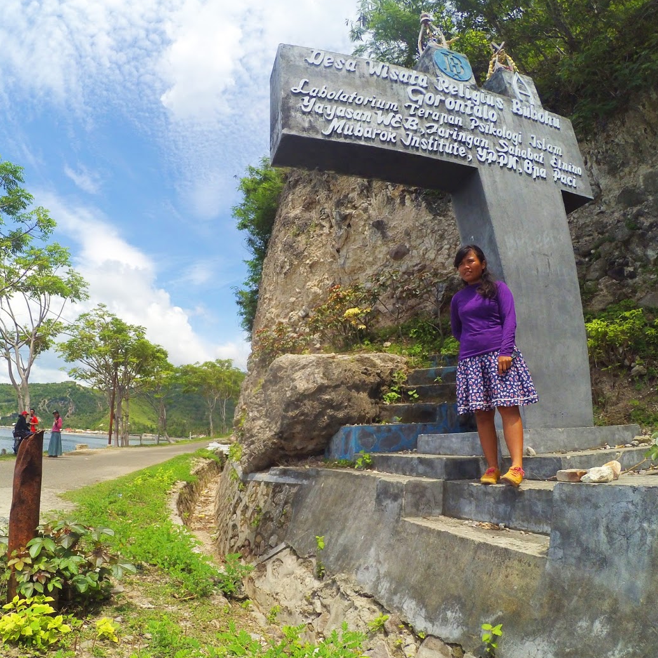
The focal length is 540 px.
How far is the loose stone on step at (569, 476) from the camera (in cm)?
310.0
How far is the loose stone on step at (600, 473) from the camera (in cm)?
288.5
